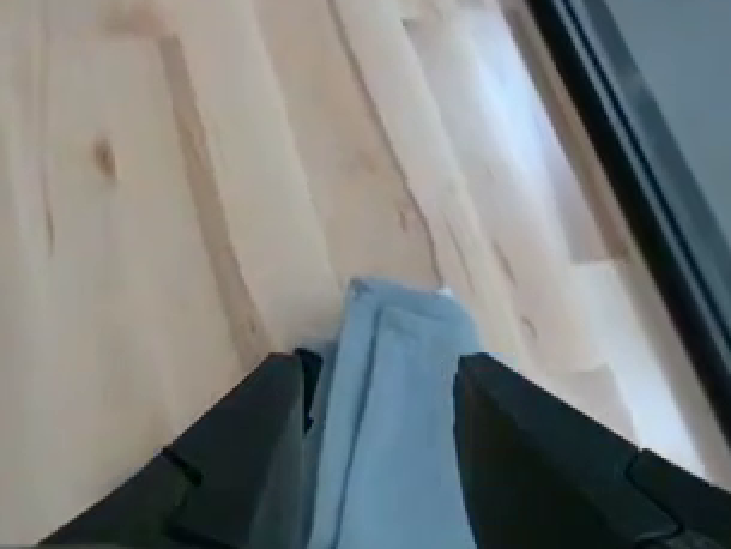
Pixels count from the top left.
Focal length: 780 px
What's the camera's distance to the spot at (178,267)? 32.6 centimetres
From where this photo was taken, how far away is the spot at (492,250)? 39.4 centimetres
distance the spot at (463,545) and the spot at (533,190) 20.1 centimetres
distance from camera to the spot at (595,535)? 6.5 centimetres
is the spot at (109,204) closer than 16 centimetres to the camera nope
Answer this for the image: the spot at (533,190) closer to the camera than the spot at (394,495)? nope
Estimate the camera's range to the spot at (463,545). 29.1 centimetres
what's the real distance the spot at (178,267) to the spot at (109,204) 4.0 centimetres
